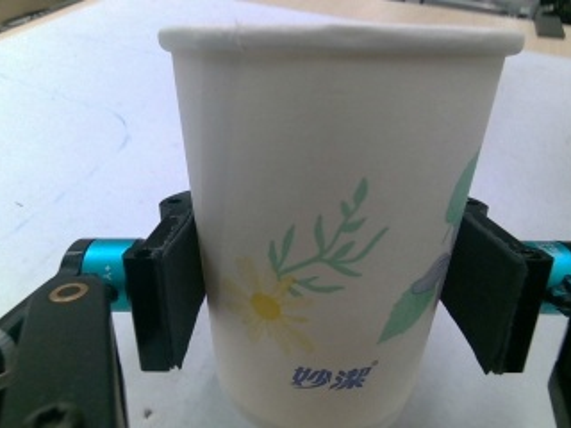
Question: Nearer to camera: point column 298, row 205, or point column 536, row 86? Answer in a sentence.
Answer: The closer one is point column 298, row 205.

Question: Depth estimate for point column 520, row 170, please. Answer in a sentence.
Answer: Its depth is about 182 millimetres.

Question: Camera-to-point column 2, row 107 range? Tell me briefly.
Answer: Approximately 232 millimetres.

